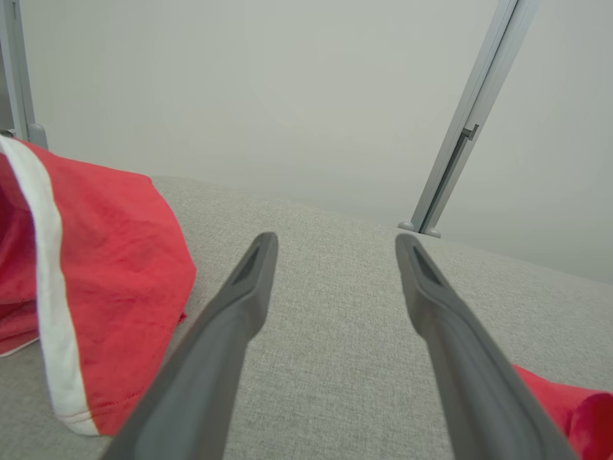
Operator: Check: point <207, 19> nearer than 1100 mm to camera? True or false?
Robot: true
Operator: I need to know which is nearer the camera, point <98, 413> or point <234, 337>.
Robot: point <234, 337>
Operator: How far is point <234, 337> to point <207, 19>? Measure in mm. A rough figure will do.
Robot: 755 mm
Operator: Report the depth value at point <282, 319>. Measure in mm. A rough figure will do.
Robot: 260 mm
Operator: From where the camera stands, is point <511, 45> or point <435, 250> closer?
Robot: point <435, 250>
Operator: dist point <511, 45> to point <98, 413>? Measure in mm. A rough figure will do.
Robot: 771 mm
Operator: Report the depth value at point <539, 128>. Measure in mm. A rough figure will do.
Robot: 596 mm
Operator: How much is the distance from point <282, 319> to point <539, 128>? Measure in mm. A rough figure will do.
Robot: 676 mm
